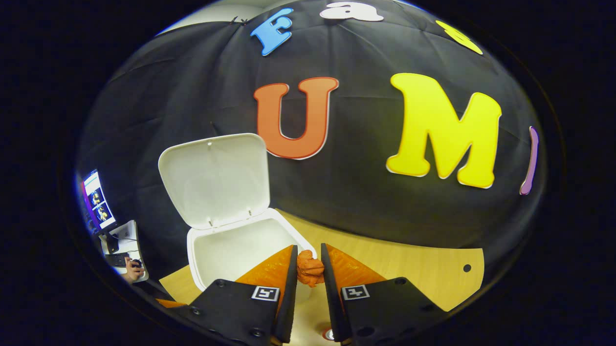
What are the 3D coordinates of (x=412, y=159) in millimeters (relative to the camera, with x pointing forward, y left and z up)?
(343, -273, 41)

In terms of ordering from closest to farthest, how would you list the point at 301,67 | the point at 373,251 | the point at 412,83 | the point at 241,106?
the point at 412,83 → the point at 301,67 → the point at 373,251 → the point at 241,106

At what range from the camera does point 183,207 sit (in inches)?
8.47

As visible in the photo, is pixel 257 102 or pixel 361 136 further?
pixel 257 102

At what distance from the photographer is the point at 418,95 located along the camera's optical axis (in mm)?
273

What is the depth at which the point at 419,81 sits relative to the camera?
254 mm

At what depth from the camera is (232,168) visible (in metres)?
0.254

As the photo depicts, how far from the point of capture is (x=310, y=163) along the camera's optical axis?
0.508 metres

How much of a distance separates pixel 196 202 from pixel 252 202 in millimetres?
120

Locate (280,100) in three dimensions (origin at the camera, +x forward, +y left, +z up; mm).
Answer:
(482, 94, 283)

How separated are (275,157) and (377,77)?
46.1 centimetres

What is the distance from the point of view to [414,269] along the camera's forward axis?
34.7 centimetres

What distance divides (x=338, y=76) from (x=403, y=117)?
0.226 meters

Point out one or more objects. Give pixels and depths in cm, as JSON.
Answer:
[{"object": "crumpled orange paper ball", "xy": [309, 271], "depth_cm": 9.8}]

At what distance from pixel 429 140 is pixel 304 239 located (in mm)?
391

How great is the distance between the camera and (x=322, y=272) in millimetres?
99

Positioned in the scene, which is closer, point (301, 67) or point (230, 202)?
point (230, 202)

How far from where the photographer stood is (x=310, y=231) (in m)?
0.617
